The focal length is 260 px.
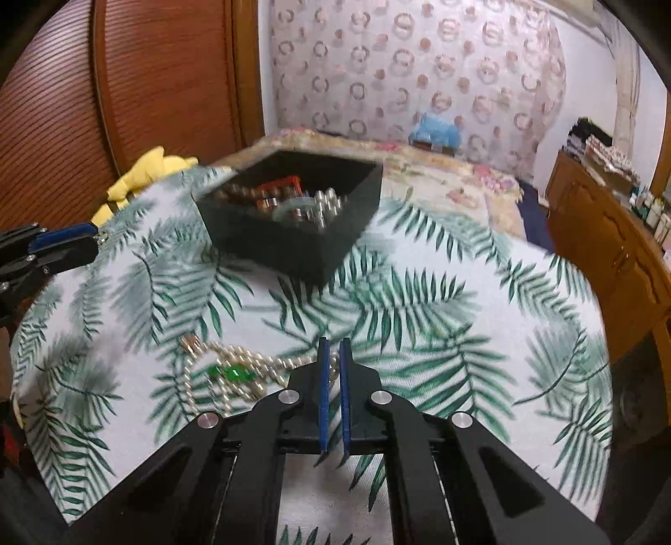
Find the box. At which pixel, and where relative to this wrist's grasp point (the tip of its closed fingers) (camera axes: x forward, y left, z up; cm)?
[294, 247], offset (4.9, 2.9, 6.1)

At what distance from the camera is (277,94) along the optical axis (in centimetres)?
179.8

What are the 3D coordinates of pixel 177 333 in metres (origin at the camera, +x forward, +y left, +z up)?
(0.172, 0.122, -0.039)

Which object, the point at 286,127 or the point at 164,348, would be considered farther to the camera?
the point at 286,127

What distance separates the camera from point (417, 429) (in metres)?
0.063

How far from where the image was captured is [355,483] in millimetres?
108

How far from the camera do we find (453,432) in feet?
0.201

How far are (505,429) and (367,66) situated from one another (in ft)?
7.035

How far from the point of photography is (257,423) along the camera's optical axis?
0.065 m

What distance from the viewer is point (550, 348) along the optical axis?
0.152 metres

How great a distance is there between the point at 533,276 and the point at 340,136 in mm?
1416

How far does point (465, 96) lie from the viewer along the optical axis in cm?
131.2

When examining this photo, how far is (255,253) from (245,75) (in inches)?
55.46

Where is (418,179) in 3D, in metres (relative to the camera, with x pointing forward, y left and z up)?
(0.970, -0.348, 0.429)

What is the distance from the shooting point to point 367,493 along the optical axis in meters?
0.104

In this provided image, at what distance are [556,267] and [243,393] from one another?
330mm

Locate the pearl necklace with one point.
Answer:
(235,369)

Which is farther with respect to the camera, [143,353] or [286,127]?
[286,127]

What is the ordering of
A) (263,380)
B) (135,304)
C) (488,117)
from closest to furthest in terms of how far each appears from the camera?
(263,380) → (135,304) → (488,117)
